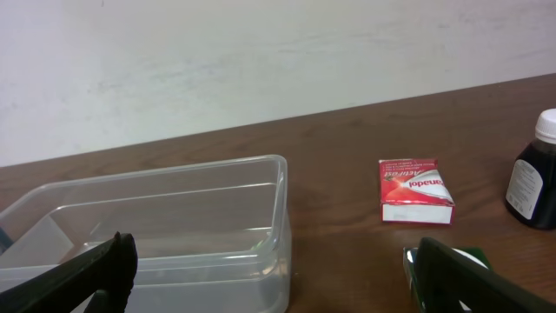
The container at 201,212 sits 26cm from the gripper's fingertips.
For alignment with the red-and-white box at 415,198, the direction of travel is right.
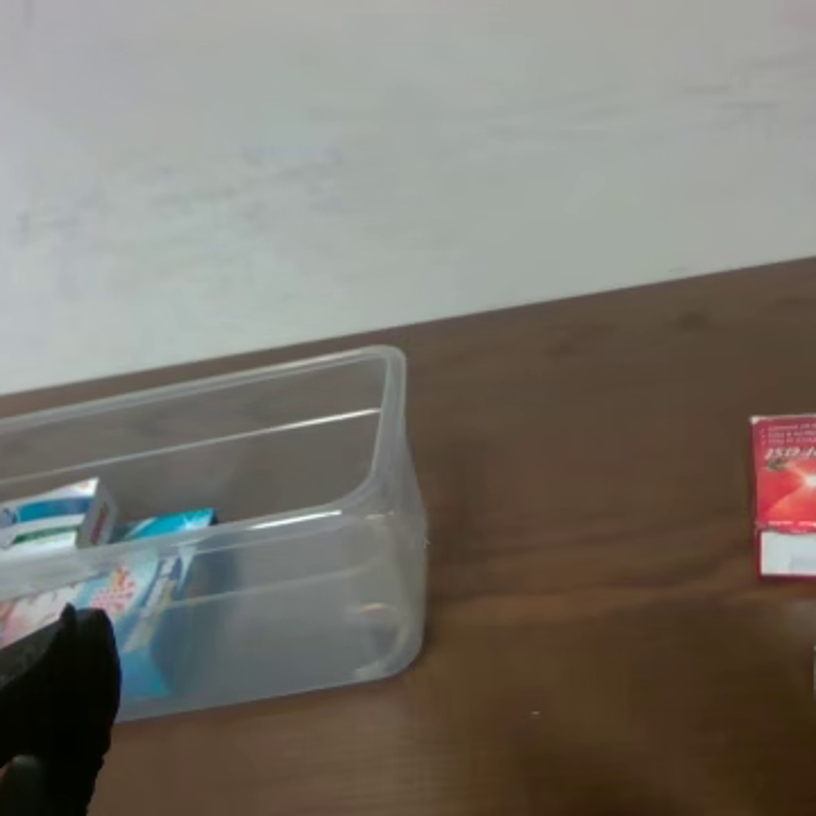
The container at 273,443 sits 30cm from the gripper's fingertips.
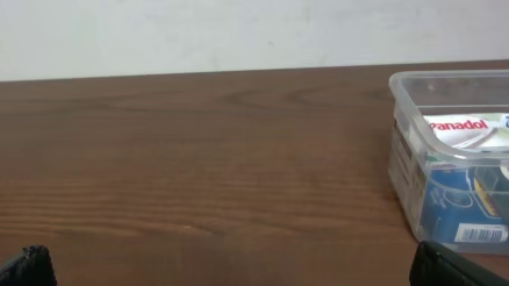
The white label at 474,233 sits 27cm from the gripper's fingertips.
